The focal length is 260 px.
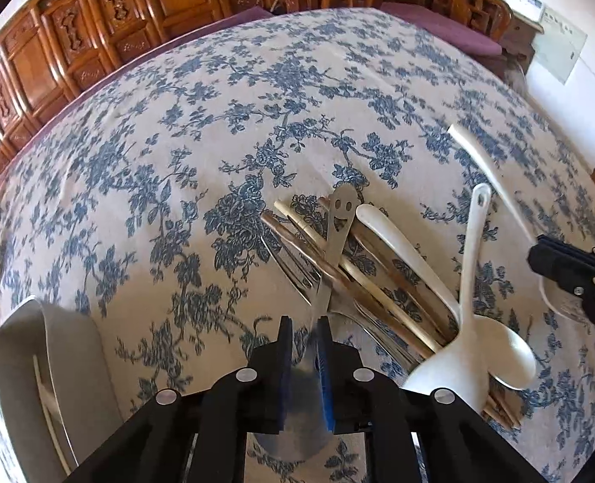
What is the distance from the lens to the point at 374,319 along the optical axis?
0.14 m

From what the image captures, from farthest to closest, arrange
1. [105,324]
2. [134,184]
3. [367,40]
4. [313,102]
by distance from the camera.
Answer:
[367,40] → [313,102] → [134,184] → [105,324]

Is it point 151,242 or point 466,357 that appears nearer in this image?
point 466,357

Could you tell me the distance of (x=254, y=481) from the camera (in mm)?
99

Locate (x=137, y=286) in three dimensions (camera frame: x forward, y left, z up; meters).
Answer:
(0.157, 0.113, -0.030)

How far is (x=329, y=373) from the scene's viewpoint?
3.12 inches

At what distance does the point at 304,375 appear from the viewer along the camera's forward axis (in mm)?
127

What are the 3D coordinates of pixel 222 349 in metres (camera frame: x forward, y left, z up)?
(0.135, 0.043, -0.061)

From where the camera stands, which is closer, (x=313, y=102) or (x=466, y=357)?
(x=466, y=357)

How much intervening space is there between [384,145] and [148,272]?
20.1 centimetres

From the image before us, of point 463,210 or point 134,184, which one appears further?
point 134,184

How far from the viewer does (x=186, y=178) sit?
19.5cm

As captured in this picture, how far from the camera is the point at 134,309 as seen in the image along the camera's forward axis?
15.0cm

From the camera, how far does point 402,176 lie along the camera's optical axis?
0.584 feet

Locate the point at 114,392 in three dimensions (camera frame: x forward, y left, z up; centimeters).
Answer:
(12.4, 12.7, -10.0)

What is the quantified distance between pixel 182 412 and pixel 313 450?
8.7cm

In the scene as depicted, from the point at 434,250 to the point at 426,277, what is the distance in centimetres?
2.3

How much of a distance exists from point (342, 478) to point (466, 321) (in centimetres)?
11.2

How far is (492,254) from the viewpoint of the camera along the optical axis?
0.478 ft

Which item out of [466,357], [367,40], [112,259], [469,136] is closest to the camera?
[466,357]

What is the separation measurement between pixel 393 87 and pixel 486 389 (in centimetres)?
27.7

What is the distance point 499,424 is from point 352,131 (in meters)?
0.24

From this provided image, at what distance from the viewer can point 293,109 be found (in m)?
0.22
